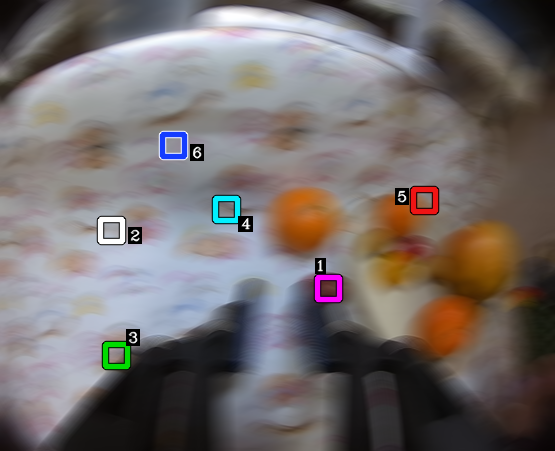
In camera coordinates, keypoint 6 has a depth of 11.3 cm.
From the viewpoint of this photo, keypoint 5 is 22.5 cm away.
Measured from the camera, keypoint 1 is 13.0 cm away.
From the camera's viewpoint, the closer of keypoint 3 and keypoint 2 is keypoint 3.
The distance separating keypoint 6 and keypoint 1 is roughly 13.3 cm.
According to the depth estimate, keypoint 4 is 16.5 cm from the camera.
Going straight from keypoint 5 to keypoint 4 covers 24.0 cm.
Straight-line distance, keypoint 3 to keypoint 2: 9.6 cm.
